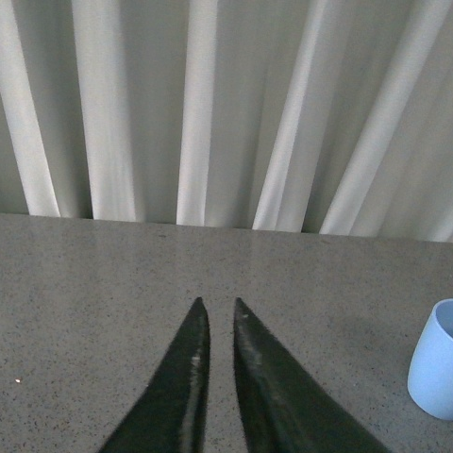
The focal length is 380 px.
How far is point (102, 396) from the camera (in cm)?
37.8
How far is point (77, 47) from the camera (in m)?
0.52
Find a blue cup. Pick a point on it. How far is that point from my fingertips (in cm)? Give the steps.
Where the fingertips would meet: at (211, 311), depth ≈ 10.2 cm
Blue cup: at (447, 360), depth ≈ 33.1 cm
Forward = object depth − fingertip depth = 33.1 − 10.2 = 22.9 cm
Right of the fingertips ≈ 23.0 cm
Down from the fingertips ≈ 9.2 cm
Straight-line distance = √(forward² + right² + down²) = √(22.9² + 23.0² + 9.2²) = 33.7 cm
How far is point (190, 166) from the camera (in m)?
0.61
